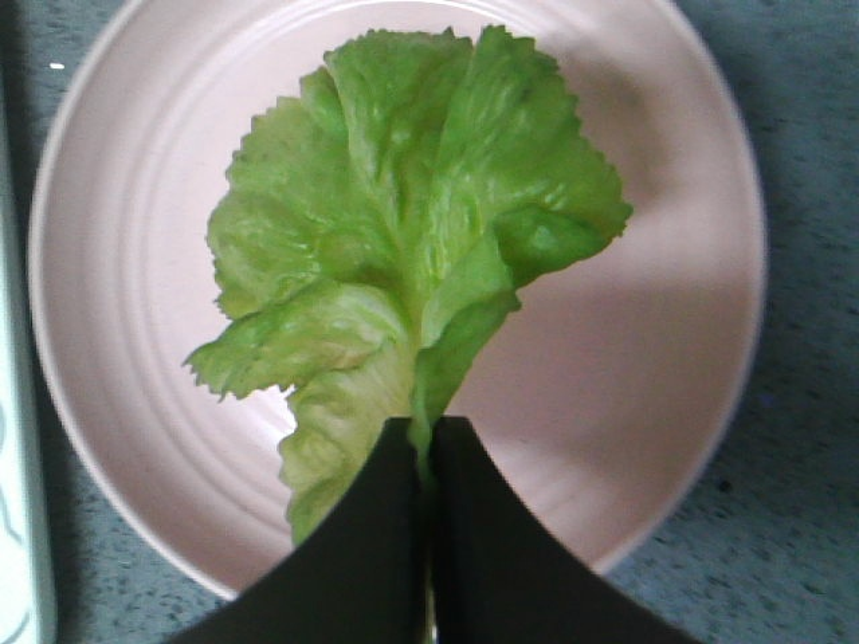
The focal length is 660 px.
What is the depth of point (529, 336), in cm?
18.7
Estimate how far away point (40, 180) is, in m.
0.198
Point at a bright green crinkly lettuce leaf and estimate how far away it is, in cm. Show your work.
Location: (427, 180)
Edges: (245, 394), (542, 55)
Apparent size = √((542 - 245)² + (394 - 55)²) = 451 px
Real size ≈ 9.6 cm
Distance from the camera = focal length × real size / apparent size = 660 × 9.6 / 451 = 14.0 cm
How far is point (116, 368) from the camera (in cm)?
20.1
